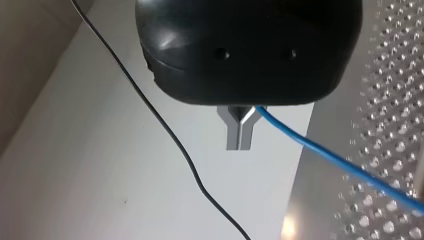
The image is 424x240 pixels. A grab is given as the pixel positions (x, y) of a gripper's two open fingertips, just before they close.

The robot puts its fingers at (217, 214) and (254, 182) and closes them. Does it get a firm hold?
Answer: No

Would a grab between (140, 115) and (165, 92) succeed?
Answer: Yes

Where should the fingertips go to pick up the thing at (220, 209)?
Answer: [[144, 116], [165, 101]]

